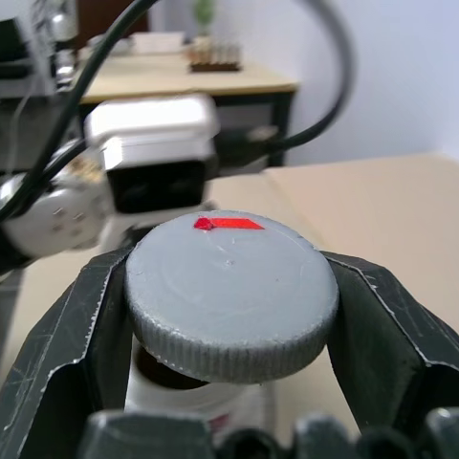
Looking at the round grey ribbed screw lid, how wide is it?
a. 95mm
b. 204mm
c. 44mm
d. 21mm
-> c
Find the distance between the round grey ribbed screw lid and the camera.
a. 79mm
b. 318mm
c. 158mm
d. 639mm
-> a
